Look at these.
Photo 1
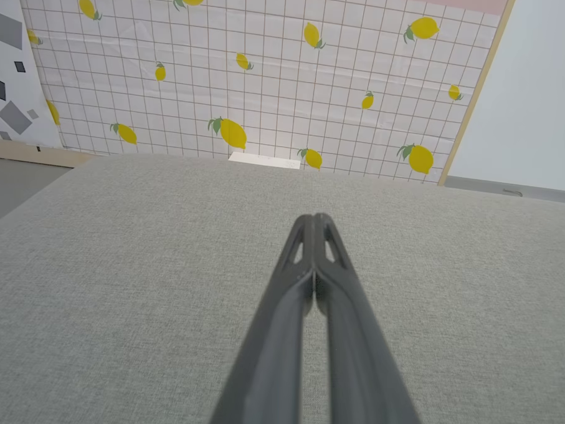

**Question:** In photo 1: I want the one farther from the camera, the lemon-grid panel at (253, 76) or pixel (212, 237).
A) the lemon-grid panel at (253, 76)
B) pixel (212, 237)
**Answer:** A

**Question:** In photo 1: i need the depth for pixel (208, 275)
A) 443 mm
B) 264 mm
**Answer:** B

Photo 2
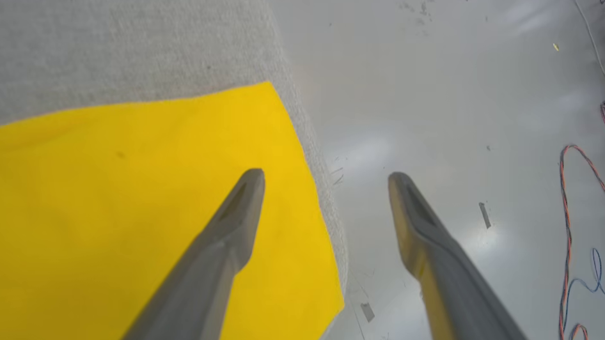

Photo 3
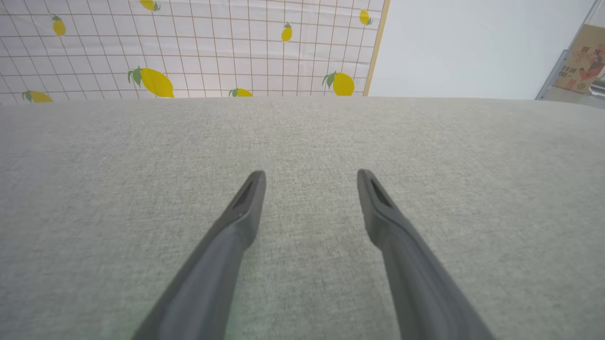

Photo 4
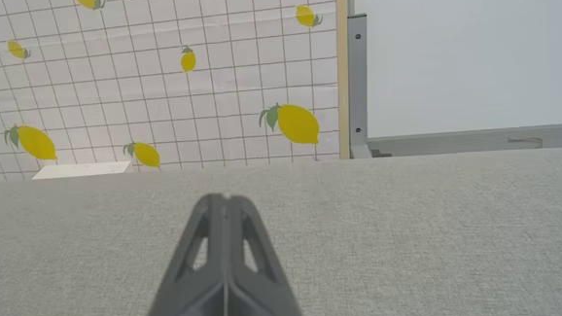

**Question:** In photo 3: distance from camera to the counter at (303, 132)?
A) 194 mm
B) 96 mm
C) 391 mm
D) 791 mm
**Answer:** A

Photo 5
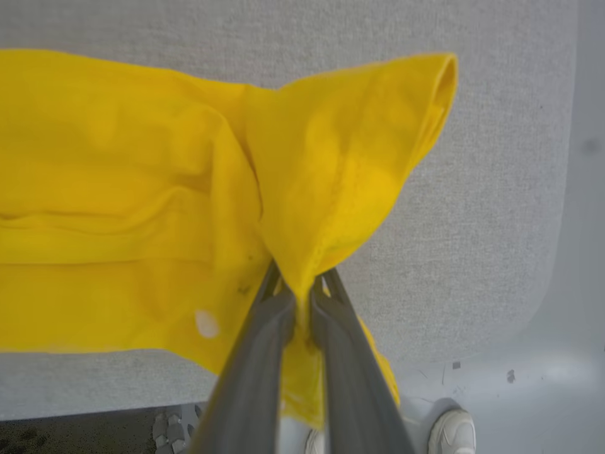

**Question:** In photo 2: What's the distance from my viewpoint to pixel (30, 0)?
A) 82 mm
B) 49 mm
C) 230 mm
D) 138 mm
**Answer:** D

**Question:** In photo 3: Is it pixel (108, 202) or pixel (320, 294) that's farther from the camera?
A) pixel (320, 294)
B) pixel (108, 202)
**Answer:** B

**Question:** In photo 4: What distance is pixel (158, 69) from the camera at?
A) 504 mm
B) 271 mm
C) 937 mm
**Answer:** C

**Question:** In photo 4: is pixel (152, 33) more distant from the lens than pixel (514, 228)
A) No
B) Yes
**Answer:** B

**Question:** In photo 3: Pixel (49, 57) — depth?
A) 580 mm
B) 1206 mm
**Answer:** A

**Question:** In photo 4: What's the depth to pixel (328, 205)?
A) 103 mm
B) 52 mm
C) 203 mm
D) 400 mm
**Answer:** D

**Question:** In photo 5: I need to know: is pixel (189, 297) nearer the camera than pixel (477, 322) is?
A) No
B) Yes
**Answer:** B

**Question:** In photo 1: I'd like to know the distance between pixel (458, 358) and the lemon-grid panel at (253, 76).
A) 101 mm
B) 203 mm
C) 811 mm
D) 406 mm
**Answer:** C

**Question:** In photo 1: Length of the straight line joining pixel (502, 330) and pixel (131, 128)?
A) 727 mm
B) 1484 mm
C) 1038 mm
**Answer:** C

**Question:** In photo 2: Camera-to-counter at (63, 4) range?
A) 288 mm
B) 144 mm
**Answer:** B

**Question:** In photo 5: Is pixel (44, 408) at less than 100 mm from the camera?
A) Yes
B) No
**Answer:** B

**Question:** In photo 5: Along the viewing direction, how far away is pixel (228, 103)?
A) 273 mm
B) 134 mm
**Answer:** B

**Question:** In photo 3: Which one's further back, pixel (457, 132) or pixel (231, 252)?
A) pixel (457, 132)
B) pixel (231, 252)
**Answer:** A

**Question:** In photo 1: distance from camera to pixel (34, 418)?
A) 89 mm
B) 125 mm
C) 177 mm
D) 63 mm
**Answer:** C

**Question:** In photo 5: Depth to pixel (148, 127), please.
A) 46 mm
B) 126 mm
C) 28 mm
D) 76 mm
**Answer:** B

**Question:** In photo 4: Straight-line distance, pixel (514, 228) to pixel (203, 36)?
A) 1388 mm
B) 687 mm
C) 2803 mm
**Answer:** B

